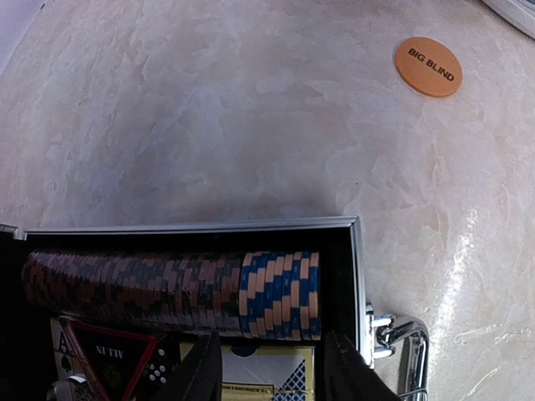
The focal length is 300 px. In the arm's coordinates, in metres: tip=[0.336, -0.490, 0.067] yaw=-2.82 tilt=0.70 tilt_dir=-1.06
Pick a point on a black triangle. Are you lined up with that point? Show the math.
Black triangle: at (118, 355)
Where the gripper would land if lowered vertically: (277, 337)
Gap right in the picture ~ -0.085 m
Gap up in the picture ~ -0.020 m
Picture right, in the arm's axes = (cos(yaw), sin(yaw)) = (cos(-2.82), sin(-2.82)) = (-0.949, -0.316)
Picture up, in the arm's axes = (-sin(yaw), cos(yaw)) = (0.316, -0.949)
Move = gap right * picture right + gap up * picture up = -0.085 * (-0.949, -0.316) + (-0.020) * (0.316, -0.949) = (0.074, 0.046) m
Goal = tip + move = (0.336, -0.490) + (0.074, 0.046) = (0.410, -0.444) m
Distance to move = sqrt(0.074**2 + 0.046**2) = 0.087 m
Lined up (within 0.02 m)? 0.087 >= 0.02, so no
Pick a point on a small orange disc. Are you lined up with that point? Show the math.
Small orange disc: at (428, 66)
Where the gripper would land if lowered vertically: (277, 337)
Gap right in the picture ~ 0.100 m
Gap up in the picture ~ 0.148 m
Picture right, in the arm's axes = (cos(yaw), sin(yaw)) = (cos(-2.82), sin(-2.82)) = (-0.949, -0.316)
Picture up, in the arm's axes = (-sin(yaw), cos(yaw)) = (0.316, -0.949)
Move = gap right * picture right + gap up * picture up = 0.100 * (-0.949, -0.316) + 0.148 * (0.316, -0.949) = (-0.048, -0.172) m
Goal = tip + move = (0.336, -0.490) + (-0.048, -0.172) = (0.288, -0.662) m
Distance to move = sqrt((-0.048)**2 + (-0.172)**2) = 0.179 m
Lined up (within 0.02 m)? 0.179 >= 0.02, so no
